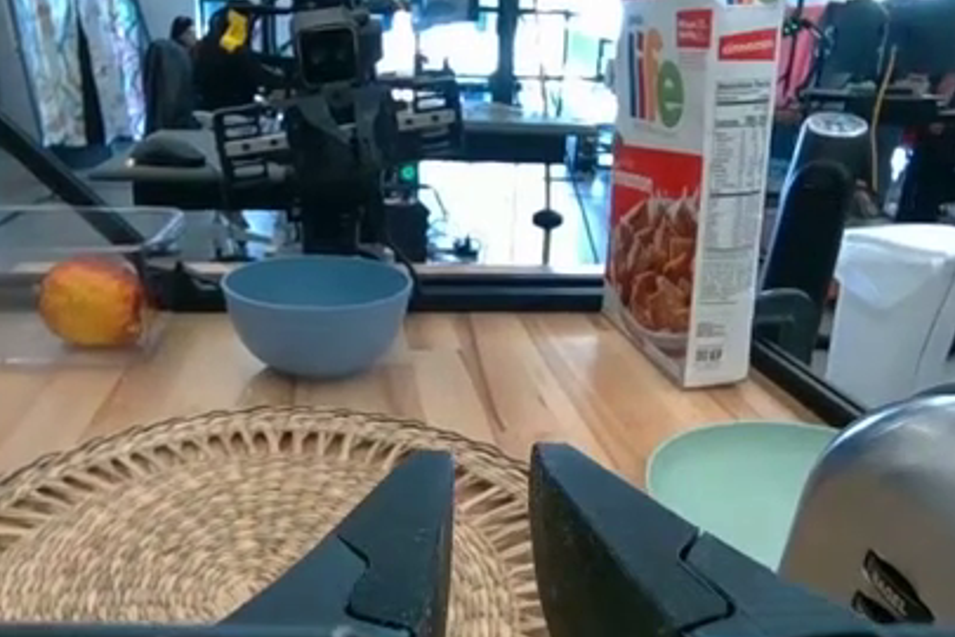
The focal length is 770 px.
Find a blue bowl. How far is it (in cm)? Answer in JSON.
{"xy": [303, 312], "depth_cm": 55.2}
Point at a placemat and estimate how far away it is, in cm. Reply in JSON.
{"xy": [140, 529], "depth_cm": 39.2}
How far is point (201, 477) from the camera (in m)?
0.44
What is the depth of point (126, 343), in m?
0.63
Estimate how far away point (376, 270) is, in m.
0.66
